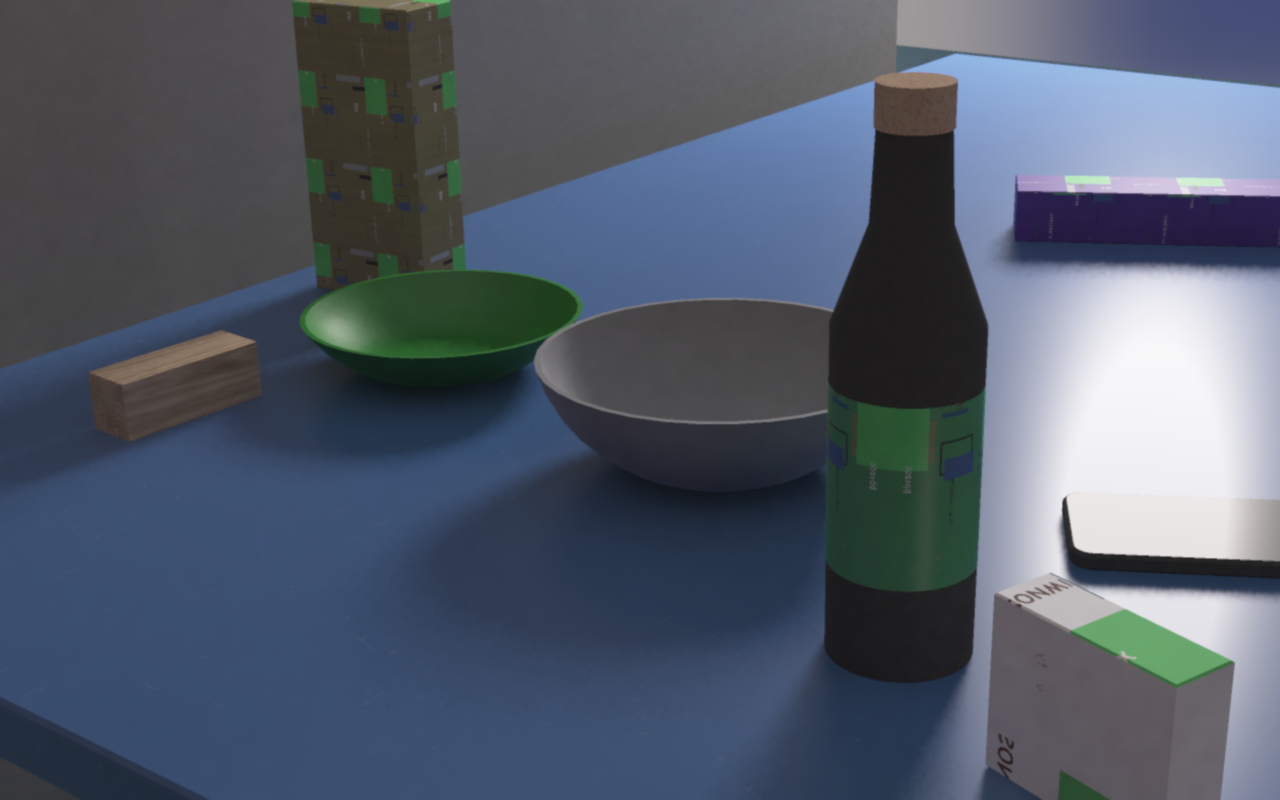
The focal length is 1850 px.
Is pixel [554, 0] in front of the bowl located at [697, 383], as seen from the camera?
No
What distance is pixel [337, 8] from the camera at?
Roughly 114.1 centimetres
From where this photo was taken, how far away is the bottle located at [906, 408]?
Roughly 68.3 centimetres
